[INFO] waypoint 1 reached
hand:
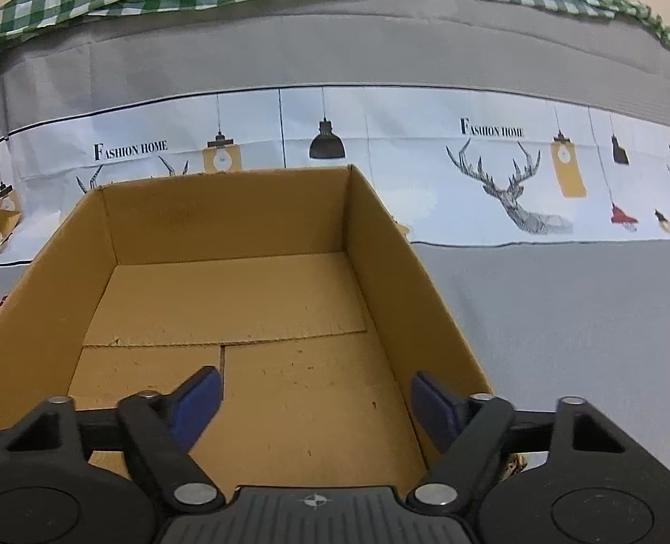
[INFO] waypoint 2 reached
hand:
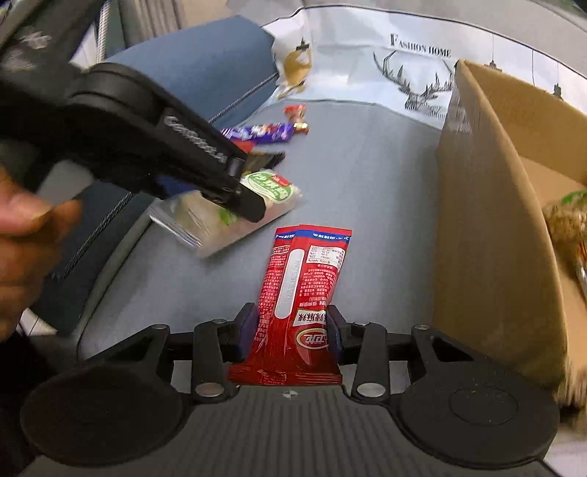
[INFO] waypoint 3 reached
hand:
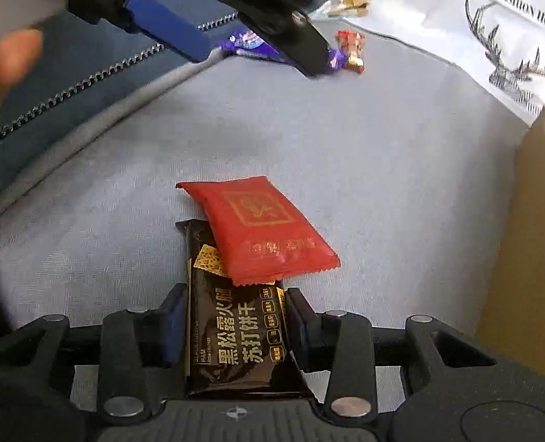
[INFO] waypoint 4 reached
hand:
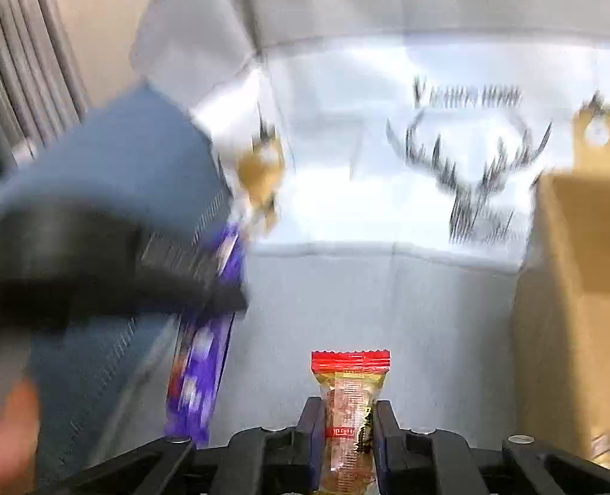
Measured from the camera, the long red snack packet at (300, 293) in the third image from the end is 16.7 centimeters away.
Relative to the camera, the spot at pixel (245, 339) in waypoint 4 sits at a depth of 35.4 centimeters.
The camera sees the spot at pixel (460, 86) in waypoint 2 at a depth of 19.4 centimeters.
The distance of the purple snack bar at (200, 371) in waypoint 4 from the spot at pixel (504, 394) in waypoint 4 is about 20.1 centimeters.
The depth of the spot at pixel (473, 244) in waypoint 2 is 13.2 centimeters.
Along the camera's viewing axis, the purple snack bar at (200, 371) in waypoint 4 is 19.8 centimeters out.
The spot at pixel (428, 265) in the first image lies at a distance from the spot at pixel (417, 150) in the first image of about 24.3 centimeters.
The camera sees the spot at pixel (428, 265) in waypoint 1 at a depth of 49.6 centimeters.
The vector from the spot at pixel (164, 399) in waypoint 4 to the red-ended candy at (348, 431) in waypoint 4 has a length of 24.6 centimeters.
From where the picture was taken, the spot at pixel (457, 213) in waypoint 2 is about 17.7 centimeters away.
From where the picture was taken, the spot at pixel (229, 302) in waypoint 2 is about 20.3 centimeters away.
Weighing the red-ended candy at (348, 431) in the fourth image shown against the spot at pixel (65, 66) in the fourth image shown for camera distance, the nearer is the red-ended candy at (348, 431) in the fourth image shown.
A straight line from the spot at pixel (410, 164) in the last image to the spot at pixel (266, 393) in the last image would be 32.0 centimeters long.
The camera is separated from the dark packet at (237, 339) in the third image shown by 12.6 centimeters.
